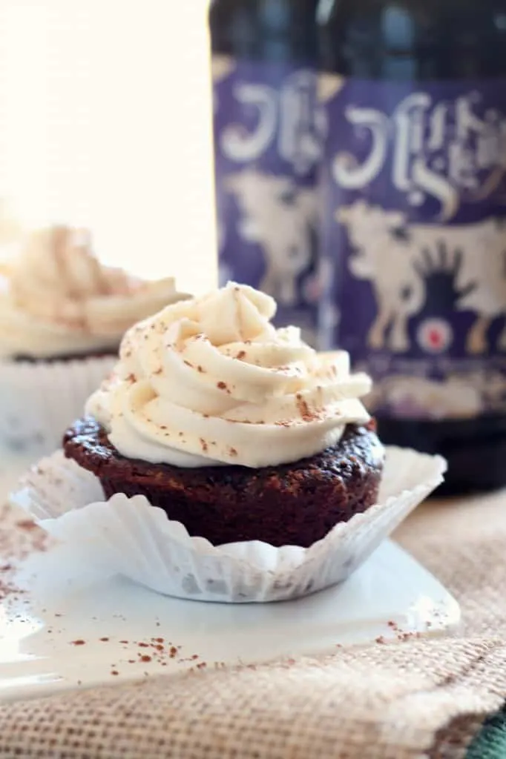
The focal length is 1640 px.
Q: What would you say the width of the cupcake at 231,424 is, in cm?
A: 6.1
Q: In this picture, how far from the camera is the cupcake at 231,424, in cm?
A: 33.6
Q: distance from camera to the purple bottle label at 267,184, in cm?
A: 46.8
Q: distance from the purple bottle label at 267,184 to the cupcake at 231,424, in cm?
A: 14.7
